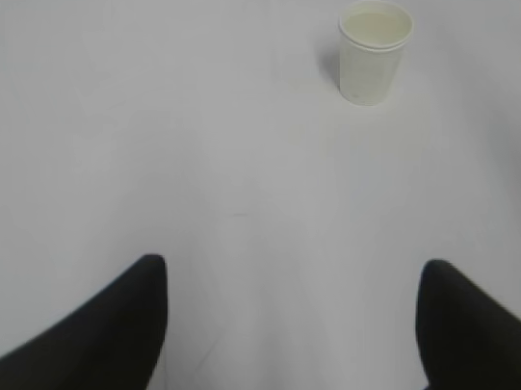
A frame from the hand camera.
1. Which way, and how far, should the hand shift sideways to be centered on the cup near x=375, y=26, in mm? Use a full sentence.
To be in line with the cup near x=375, y=26, the fingertips should slide 81 millimeters to the right.
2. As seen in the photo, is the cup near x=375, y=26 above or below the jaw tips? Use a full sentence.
The cup near x=375, y=26 appears above the jaw tips in the photo.
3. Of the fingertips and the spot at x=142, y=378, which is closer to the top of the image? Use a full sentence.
The fingertips are closer to the top edge than the spot at x=142, y=378.
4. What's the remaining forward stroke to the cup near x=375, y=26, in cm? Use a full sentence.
The cup near x=375, y=26 lies ahead of the gripper tips, along the gripper axis, by 38.1 centimeters.
